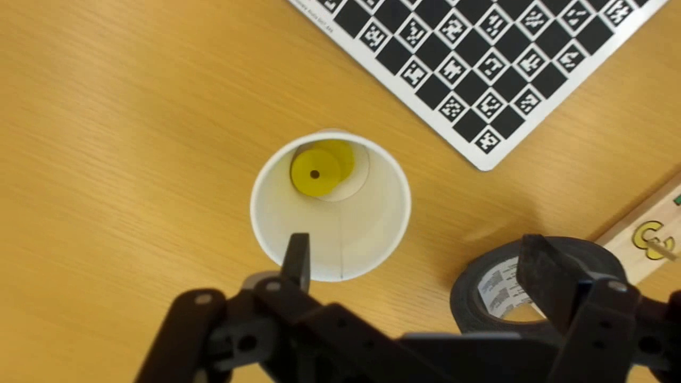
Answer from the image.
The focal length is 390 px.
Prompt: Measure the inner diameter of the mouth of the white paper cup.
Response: ~84 millimeters

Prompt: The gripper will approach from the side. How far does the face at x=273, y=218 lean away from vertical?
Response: ~5°

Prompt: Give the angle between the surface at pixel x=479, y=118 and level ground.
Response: ~2°

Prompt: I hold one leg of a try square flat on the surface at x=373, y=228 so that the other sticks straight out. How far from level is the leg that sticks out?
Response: ~4°

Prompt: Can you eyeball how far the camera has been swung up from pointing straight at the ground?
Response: ~20°

